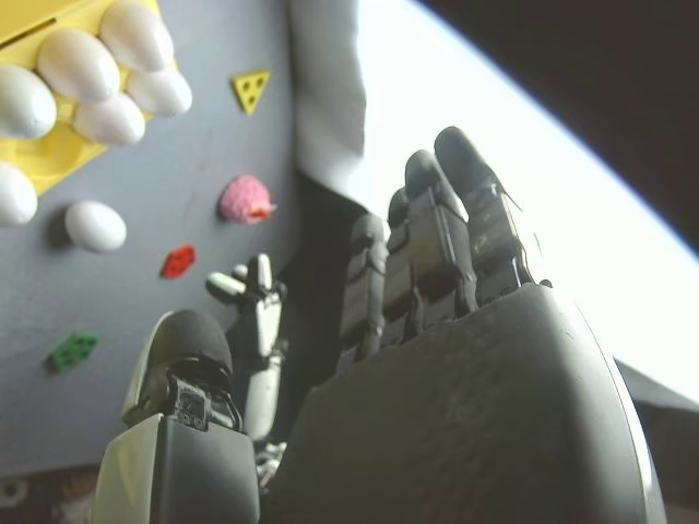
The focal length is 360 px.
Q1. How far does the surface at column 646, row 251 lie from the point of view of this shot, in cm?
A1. approx. 43.2 centimetres

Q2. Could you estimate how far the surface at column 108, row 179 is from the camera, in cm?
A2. approx. 33.8 centimetres

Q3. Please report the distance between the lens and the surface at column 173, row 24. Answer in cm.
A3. approx. 29.8 centimetres

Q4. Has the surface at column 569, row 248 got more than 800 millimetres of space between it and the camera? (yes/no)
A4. no

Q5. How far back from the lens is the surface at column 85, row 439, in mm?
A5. approx. 559 millimetres

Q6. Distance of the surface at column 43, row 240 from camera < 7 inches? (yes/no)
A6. no

